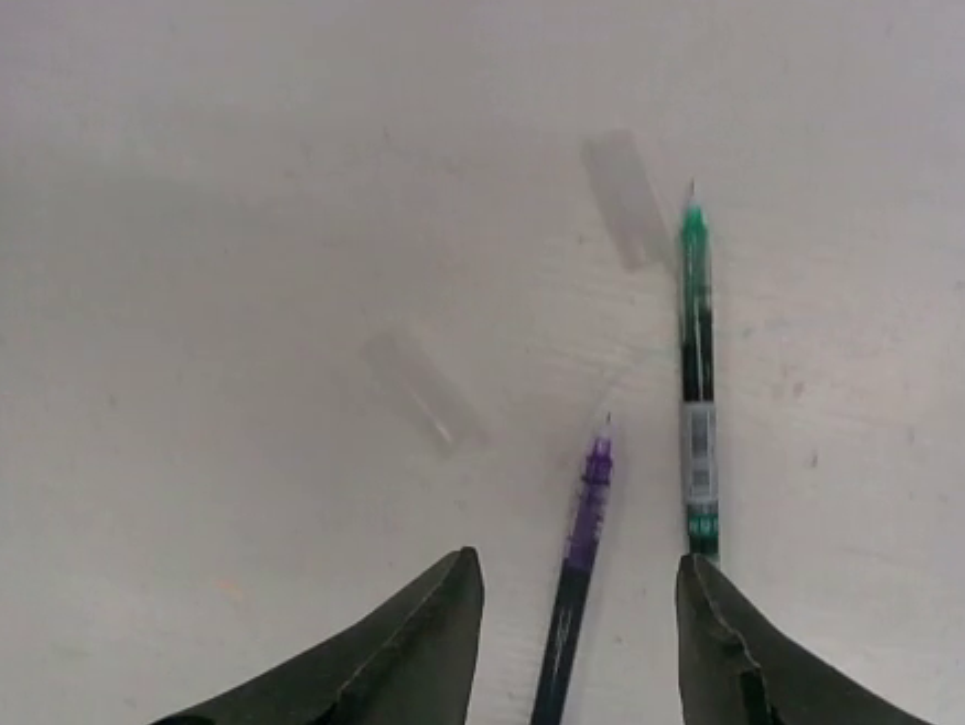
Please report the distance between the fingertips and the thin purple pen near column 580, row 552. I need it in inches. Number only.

4.6

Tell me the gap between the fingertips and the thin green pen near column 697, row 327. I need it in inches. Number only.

5.0

